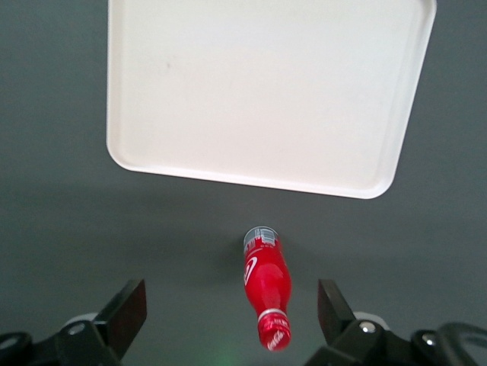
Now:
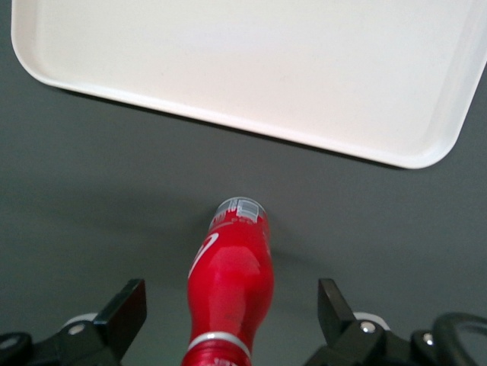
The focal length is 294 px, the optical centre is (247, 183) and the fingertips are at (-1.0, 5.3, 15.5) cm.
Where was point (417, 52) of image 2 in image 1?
[363, 127]
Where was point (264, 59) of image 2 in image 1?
[268, 140]
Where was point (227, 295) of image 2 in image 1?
[270, 292]
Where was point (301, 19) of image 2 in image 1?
[290, 114]
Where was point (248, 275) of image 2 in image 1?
[278, 279]
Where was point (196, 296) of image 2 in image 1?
[254, 295]
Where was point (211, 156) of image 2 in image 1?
[238, 203]
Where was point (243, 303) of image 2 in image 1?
[278, 295]
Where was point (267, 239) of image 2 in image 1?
[282, 254]
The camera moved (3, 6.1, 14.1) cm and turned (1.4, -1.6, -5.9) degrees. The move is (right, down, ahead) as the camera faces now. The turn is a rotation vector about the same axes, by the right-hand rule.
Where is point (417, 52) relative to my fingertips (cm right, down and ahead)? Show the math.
In image 1: (363, 127)
Lens distortion: small
Without the rotation = (363, 127) rotated by (-1.4, 1.6, 5.9) degrees = (377, 147)
Parallax in y = 147 - 52 = 95 px
Pixels from centre = 147 - 183 = -36 px
Depth = (focal length * move down - pixels from centre * move ahead) / parallax = (294 * 6.1 - (-36) * 14.1) / 95 = (1793.4 - (-507.6)) / 95 = 2301 / 95 = 24.2 cm
Right of the camera ~ 14.2 cm
Down from the camera ~ -10.9 cm
Offset = (right, down, depth) - fingertips = (14.2, -10.9, 24.2) - (-1.0, 5.3, 15.5) = (15.2, -16.2, 8.7) cm
If I closed now, would that point be between the fingertips? no
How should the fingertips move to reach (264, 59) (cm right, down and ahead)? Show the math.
In image 1: (268, 140)
Lens distortion: small
Without the rotation = (268, 140) rotated by (-1.4, 1.6, 5.9) degrees = (280, 150)
Parallax in y = 150 - 59 = 91 px
Pixels from centre = 150 - 183 = -33 px
Depth = (focal length * move down - pixels from centre * move ahead) / parallax = (294 * 6.1 - (-33) * 14.1) / 91 = (1793.4 - (-465.3)) / 91 = 2258.7 / 91 = 24.8 cm
Right of the camera = (x - centre x) * depth / focal length = (264 - 247) * 24.8 / 294 = 1.4 cm
Down from the camera = (y - centre y) * depth / focal length = (59 - 183) * 24.8 / 294 = -10.5 cm
Offset = (right, down, depth) - fingertips = (1.4, -10.5, 24.8) - (-1.0, 5.3, 15.5) = (2.4, -15.8, 9.3) cm
If I closed now, would that point be between the fingertips? no
